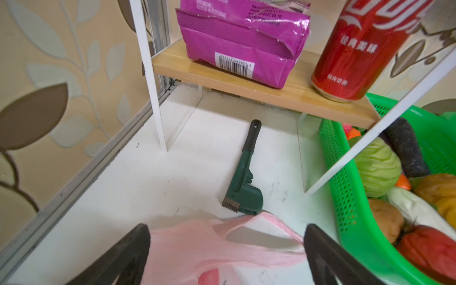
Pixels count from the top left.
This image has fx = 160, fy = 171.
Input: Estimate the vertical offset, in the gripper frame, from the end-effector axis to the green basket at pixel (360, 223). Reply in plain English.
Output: For the arm to point straight at the green basket at pixel (360, 223), its up/down shift in gripper coordinates is 2.8 inches down.
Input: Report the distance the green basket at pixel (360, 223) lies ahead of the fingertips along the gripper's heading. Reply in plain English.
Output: In the pointing direction, the distance still to close between the jaws and the green basket at pixel (360, 223) is 2.4 inches.
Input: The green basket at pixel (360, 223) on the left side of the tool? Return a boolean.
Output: False
